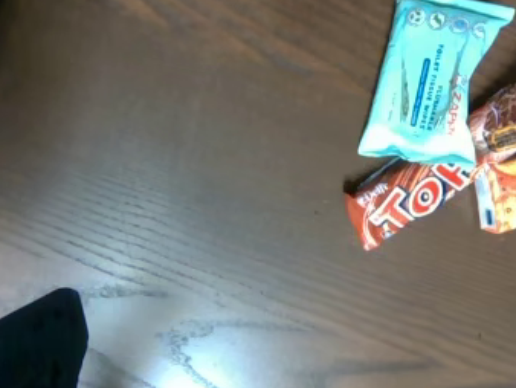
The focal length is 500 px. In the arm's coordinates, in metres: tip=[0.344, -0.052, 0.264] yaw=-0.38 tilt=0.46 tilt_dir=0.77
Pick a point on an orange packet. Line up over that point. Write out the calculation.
Orange packet: pixel (400, 194)
Going straight down, the gripper lands at: (242, 174)
Gap right in the picture ≈ 0.113 m
Gap up in the picture ≈ -0.014 m
Picture right, in the arm's axes = (cos(yaw), sin(yaw)) = (cos(-0.38), sin(-0.38)) = (0.929, -0.371)
Picture up, in the arm's axes = (-sin(yaw), cos(yaw)) = (0.371, 0.929)
Move = gap right × picture right + gap up × picture up = 0.113 × (0.929, -0.371) + (-0.014) × (0.371, 0.929) = (0.100, -0.055) m
New position = tip + move = (0.344, -0.052) + (0.100, -0.055) = (0.444, -0.107) m
Distance to move = √(0.100² + (-0.055)²) = 0.114 m
Lined up before moving (within 0.02 m)? 0.114 ≥ 0.02, so no
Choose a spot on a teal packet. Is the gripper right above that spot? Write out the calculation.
Teal packet: pixel (448, 26)
Going straight down, the gripper lands at: (242, 174)
Gap right in the picture ≈ 0.140 m
Gap up in the picture ≈ 0.105 m
Picture right, in the arm's axes = (cos(yaw), sin(yaw)) = (cos(-0.38), sin(-0.38)) = (0.929, -0.371)
Picture up, in the arm's axes = (-sin(yaw), cos(yaw)) = (0.371, 0.929)
Move = gap right × picture right + gap up × picture up = 0.140 × (0.929, -0.371) + 0.105 × (0.371, 0.929) = (0.169, 0.046) m
New position = tip + move = (0.344, -0.052) + (0.169, 0.046) = (0.513, -0.006) m
Distance to move = √(0.169² + 0.046²) = 0.175 m
Lined up (within 0.02 m)? 0.175 ≥ 0.02, so no
